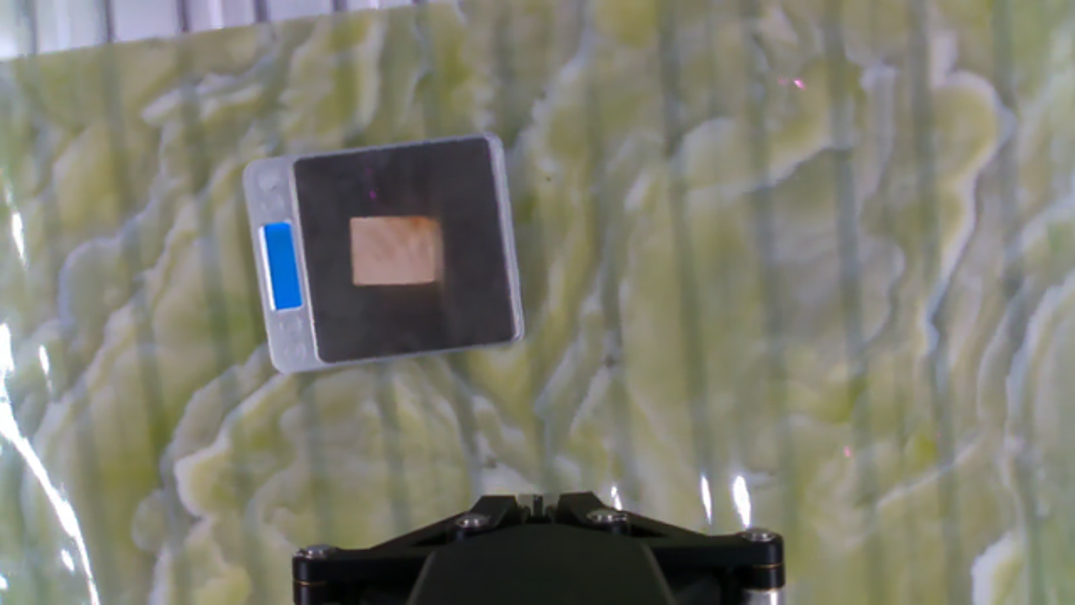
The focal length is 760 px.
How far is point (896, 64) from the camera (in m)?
0.372
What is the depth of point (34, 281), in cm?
39.4
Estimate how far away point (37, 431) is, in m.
0.400
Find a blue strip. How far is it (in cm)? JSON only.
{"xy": [277, 232], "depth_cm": 37.6}
